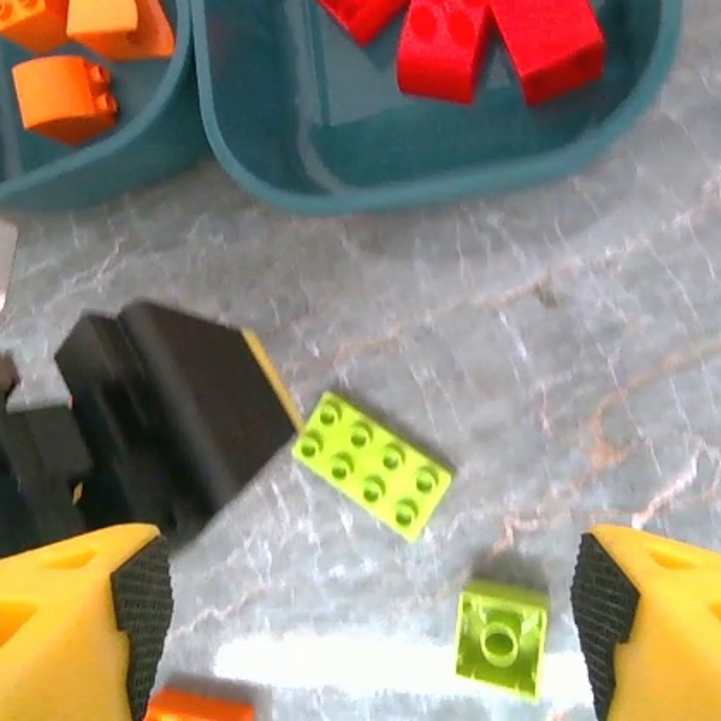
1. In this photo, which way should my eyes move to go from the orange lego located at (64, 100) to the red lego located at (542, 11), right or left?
right
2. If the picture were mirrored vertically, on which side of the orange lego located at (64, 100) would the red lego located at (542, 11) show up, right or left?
right
